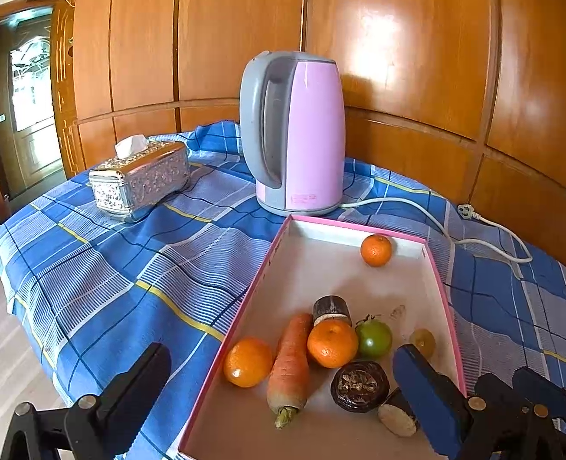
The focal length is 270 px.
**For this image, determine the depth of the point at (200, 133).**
Looks like 65.6cm.

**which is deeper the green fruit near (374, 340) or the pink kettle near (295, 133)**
the pink kettle

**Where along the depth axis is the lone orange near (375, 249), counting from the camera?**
Roughly 29.3cm.

